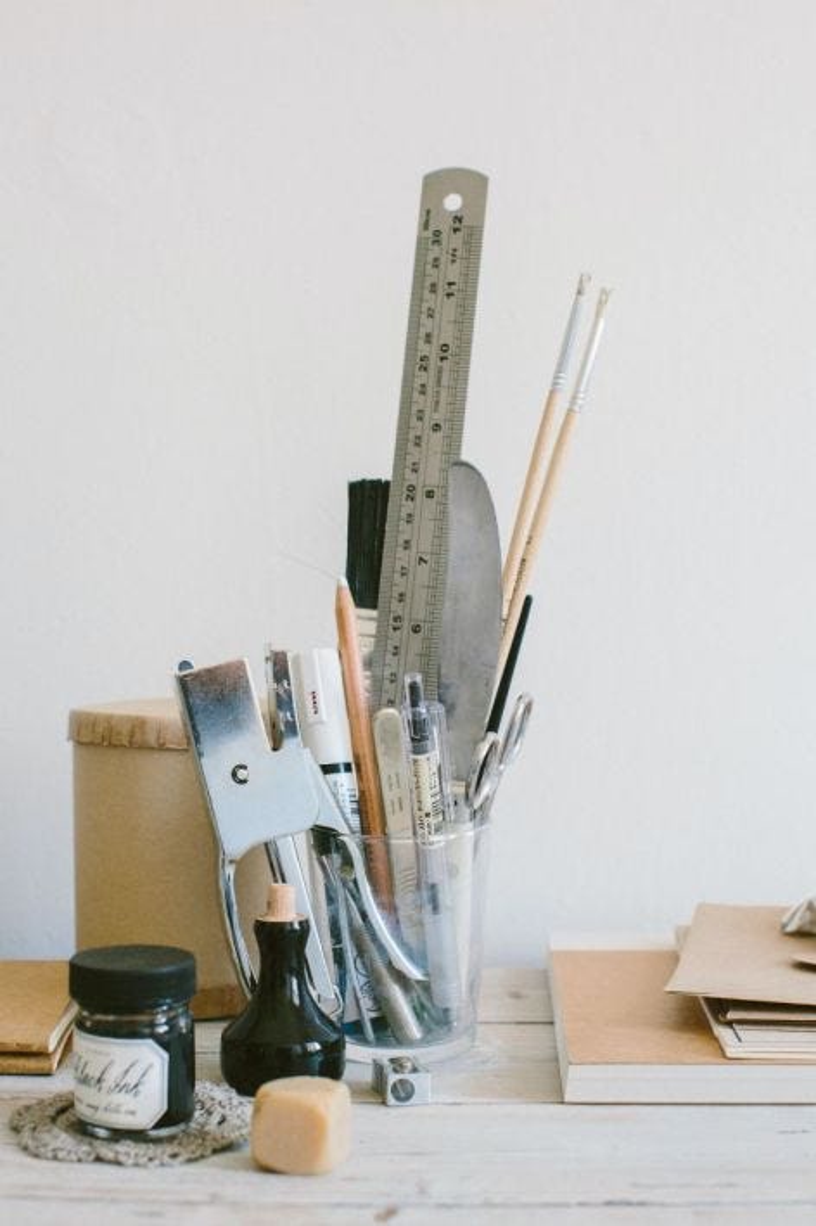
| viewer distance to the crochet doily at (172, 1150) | 74.8 cm. |
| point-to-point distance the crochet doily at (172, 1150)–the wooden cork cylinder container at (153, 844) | 16.7 cm. |
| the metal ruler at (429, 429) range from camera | 87.5 cm. |
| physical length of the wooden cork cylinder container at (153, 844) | 13.2 cm. |
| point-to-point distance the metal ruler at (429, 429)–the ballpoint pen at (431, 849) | 16.9 cm. |
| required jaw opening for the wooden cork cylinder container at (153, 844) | 7.5 cm. |
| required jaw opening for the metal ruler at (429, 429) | 2.5 cm. |
